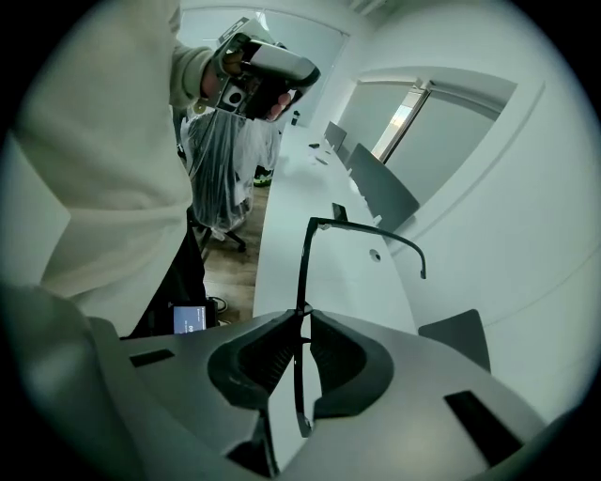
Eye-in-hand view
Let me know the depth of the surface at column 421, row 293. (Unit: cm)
52.3 cm
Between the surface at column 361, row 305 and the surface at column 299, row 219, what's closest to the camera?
The surface at column 361, row 305
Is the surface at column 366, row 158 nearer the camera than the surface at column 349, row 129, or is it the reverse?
The surface at column 366, row 158
